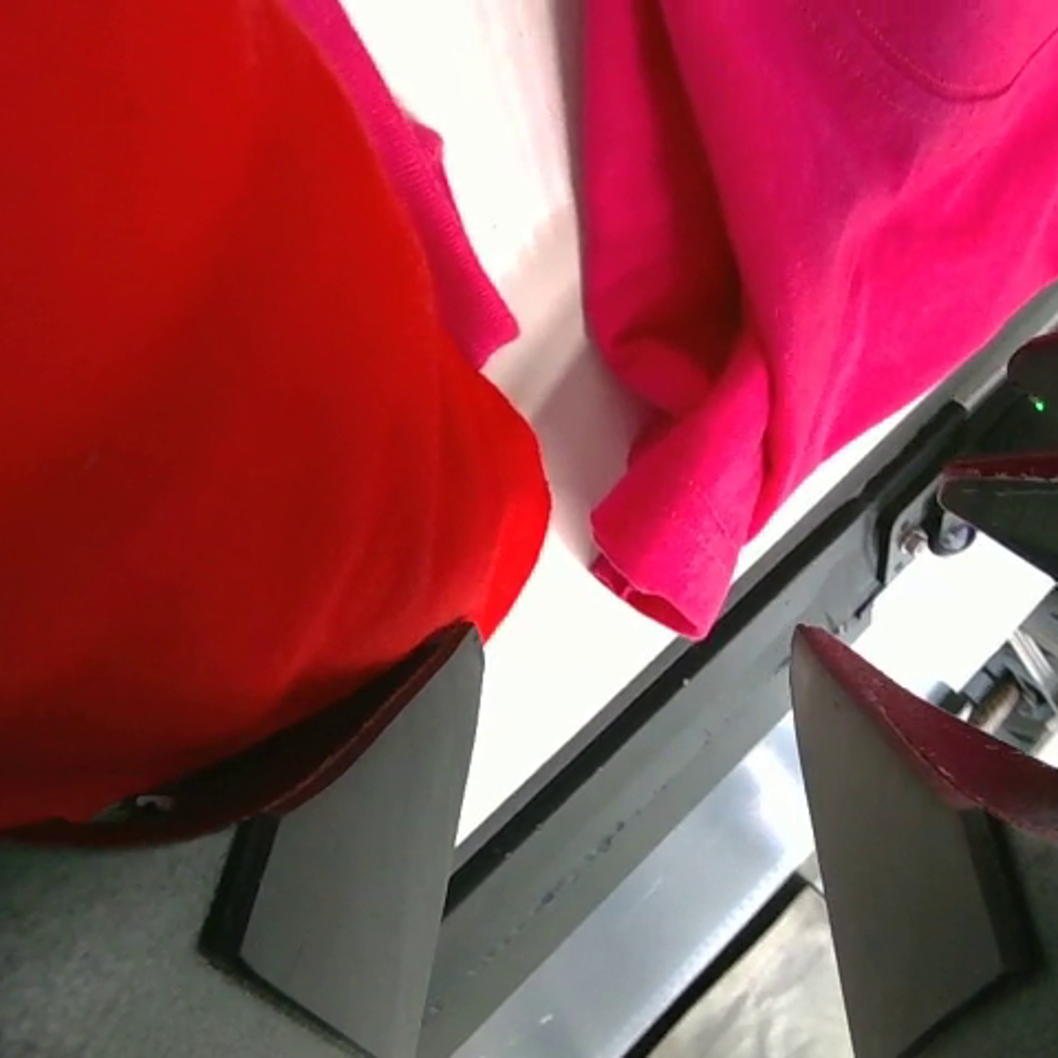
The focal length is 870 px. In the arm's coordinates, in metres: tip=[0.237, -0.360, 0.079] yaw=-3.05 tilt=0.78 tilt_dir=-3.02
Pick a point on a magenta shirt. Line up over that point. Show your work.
Magenta shirt: pixel (858, 199)
Where the gripper would land: (403, 479)
Error right in the image ≈ 0.087 m
Error up in the image ≈ 0.044 m
Image right, in the arm's axes = (cos(yaw), sin(yaw)) = (cos(-3.05), sin(-3.05)) = (-0.996, -0.091)
Image up, in the arm's axes = (-sin(yaw), cos(yaw)) = (0.091, -0.996)
Move = error right × image right + error up × image up = 0.087 × (-0.996, -0.091) + 0.044 × (0.091, -0.996) = (-0.083, -0.052) m
Target = tip + move = (0.237, -0.360) + (-0.083, -0.052) = (0.154, -0.412) m
Length of the move = √((-0.083)² + (-0.052)²) = 0.098 m
Lined up to begin with (within 0.02 m)? 0.098 ≥ 0.02, so no
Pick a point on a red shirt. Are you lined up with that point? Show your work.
Red shirt: pixel (175, 397)
Where the gripper would land: (403, 479)
Error right in the image ≈ -0.044 m
Error up in the image ≈ 0.079 m
Image right, in the arm's axes = (cos(yaw), sin(yaw)) = (cos(-3.05), sin(-3.05)) = (-0.996, -0.091)
Image up, in the arm's axes = (-sin(yaw), cos(yaw)) = (0.091, -0.996)
Move = error right × image right + error up × image up = -0.044 × (-0.996, -0.091) + 0.079 × (0.091, -0.996) = (0.051, -0.075) m
Target = tip + move = (0.237, -0.360) + (0.051, -0.075) = (0.288, -0.435) m
Length of the move = √(0.051² + (-0.075)²) = 0.091 m
Lined up (within 0.02 m)? 0.091 ≥ 0.02, so no
